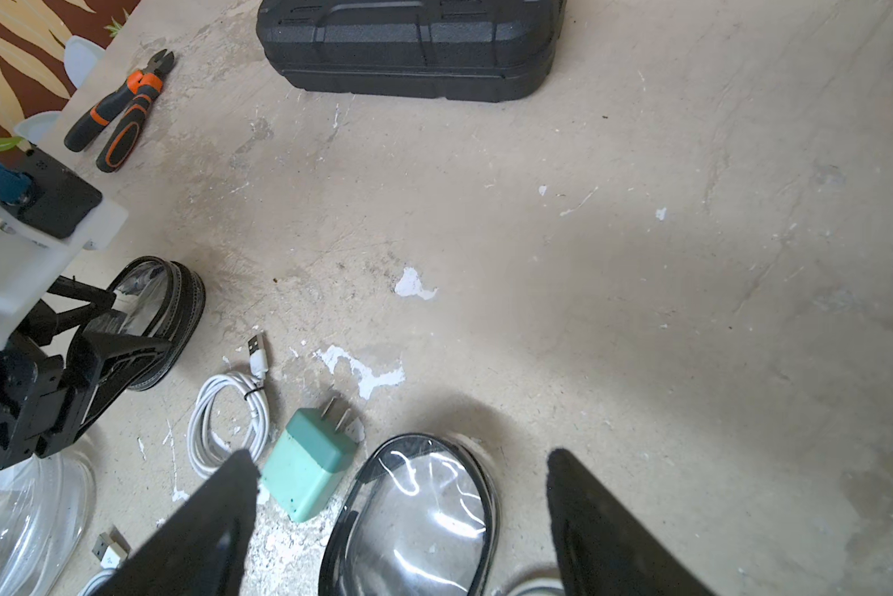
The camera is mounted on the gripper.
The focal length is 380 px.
finger-to-teal plug at (x=312, y=455) gap	153 millimeters
